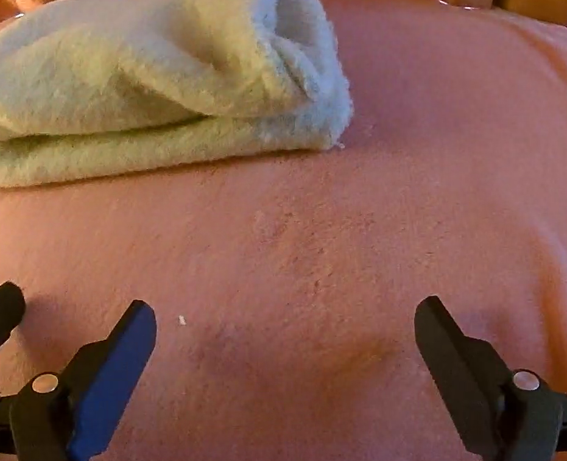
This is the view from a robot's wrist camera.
Comparing how far the spot at pixel <163, 210> and the spot at pixel <381, 80> are from the camera, the nearer is the spot at pixel <163, 210>.
The camera depth at the spot at pixel <216, 206> is 171 millimeters.
The distance from the camera to the spot at pixel <106, 116> is 162 millimeters.
